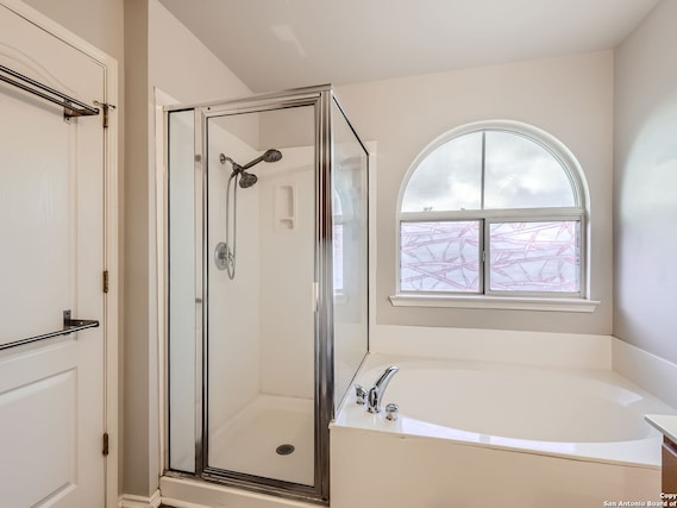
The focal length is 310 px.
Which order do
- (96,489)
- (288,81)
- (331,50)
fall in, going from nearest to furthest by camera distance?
(96,489) < (331,50) < (288,81)

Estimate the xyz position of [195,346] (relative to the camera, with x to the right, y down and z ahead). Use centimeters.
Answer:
(-77, 50, 168)

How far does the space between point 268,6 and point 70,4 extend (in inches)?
34.5

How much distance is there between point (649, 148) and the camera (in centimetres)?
175

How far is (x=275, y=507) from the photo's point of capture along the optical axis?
58.9 inches

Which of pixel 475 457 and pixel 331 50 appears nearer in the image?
pixel 475 457

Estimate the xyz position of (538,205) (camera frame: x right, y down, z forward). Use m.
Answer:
(1.42, -0.35, 2.26)

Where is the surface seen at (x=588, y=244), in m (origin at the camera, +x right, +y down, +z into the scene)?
(1.67, -0.06, 2.14)

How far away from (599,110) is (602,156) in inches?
12.0

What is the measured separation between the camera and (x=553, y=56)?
2.14 metres

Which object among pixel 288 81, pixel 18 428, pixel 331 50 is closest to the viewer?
pixel 18 428

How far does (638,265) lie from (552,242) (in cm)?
50

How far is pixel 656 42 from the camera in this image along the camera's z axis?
1.69 m

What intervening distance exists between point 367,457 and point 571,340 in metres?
1.66

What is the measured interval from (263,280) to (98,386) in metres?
0.96

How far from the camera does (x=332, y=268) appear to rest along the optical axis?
60.5 inches

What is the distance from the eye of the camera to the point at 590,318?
2137 millimetres

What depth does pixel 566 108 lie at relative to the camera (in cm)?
215

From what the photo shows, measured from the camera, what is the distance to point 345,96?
249 centimetres

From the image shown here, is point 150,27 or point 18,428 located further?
point 150,27

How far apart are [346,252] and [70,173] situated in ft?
4.44

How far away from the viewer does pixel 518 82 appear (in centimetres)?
221
